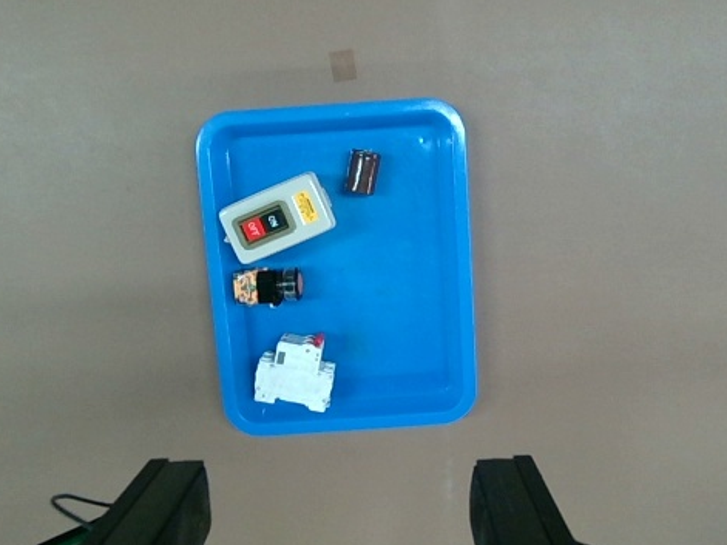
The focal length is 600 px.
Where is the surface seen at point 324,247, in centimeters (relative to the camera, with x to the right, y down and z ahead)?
(-4.0, -2.6, 62.6)

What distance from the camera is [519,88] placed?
0.598 metres

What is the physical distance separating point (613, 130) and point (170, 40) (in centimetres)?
45.7

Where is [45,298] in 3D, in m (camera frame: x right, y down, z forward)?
(-0.337, 0.028, 0.639)

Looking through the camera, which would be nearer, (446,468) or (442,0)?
(442,0)

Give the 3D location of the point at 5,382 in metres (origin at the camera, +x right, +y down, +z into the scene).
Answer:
(-0.388, 0.119, 0.655)

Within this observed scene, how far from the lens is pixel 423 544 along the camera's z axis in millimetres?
683

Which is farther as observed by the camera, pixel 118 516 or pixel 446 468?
pixel 446 468

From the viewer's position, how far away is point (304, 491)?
0.673 m

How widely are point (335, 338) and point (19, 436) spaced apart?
367 millimetres

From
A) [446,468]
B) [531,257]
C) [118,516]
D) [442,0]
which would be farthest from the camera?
[446,468]

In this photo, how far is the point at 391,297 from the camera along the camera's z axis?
2.080 feet

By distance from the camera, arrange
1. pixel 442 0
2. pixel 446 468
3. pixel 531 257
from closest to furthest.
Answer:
pixel 442 0, pixel 531 257, pixel 446 468

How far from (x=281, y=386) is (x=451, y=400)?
17.7cm

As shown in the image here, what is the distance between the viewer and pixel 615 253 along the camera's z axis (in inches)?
24.62

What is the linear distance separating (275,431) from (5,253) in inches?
13.34

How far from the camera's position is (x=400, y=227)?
622mm

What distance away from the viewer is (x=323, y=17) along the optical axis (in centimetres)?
58.9

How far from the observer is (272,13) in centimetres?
58.9

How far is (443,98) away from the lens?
1.971 ft

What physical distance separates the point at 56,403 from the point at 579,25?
679 millimetres

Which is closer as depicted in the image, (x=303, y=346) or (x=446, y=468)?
(x=303, y=346)

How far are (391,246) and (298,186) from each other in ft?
0.394
